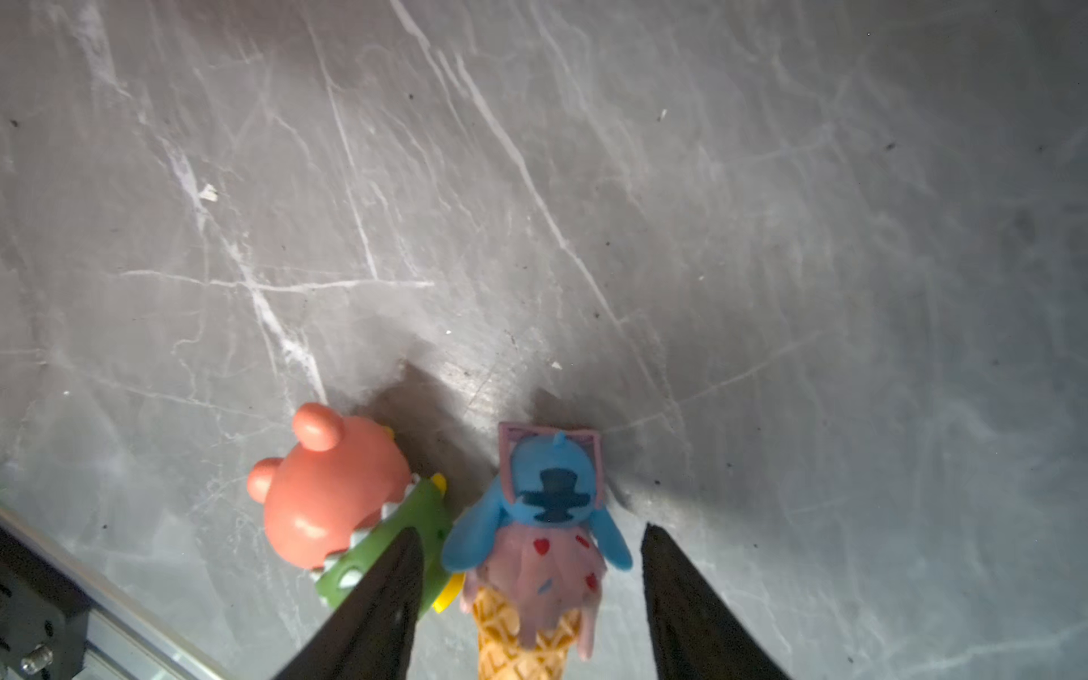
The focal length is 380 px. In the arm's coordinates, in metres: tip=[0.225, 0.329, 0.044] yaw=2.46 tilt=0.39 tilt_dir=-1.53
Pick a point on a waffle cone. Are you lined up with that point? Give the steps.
Waffle cone: pixel (524, 635)
Where the gripper would land: (528, 543)
Error right in the image ≈ 0.001 m
Error up in the image ≈ -0.017 m
Image right, in the arm's axes = (cos(yaw), sin(yaw)) = (cos(2.46), sin(2.46)) = (-0.777, 0.630)
Image up, in the arm's axes = (-sin(yaw), cos(yaw)) = (-0.630, -0.777)
Move = error right · image right + error up · image up = 0.001 · (-0.777, 0.630) + (-0.017) · (-0.630, -0.777) = (0.010, 0.014) m
Target = tip + move = (0.225, 0.329) + (0.010, 0.014) = (0.235, 0.343) m
Distance to move = √(0.010² + 0.014²) = 0.017 m
Lined up (within 0.02 m)? 0.017 < 0.02, so yes
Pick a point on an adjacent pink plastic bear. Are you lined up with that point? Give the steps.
Adjacent pink plastic bear: pixel (329, 489)
Where the gripper would land: (528, 543)
Error right in the image ≈ -0.053 m
Error up in the image ≈ 0.010 m
Image right, in the arm's axes = (cos(yaw), sin(yaw)) = (cos(2.46), sin(2.46)) = (-0.777, 0.630)
Image up, in the arm's axes = (-sin(yaw), cos(yaw)) = (-0.630, -0.777)
Move = error right · image right + error up · image up = -0.053 · (-0.777, 0.630) + 0.010 · (-0.630, -0.777) = (0.035, -0.041) m
Target = tip + move = (0.225, 0.329) + (0.035, -0.041) = (0.260, 0.288) m
Distance to move = √(0.035² + (-0.041)²) = 0.054 m
Lined up (within 0.02 m)? 0.054 ≥ 0.02, so no
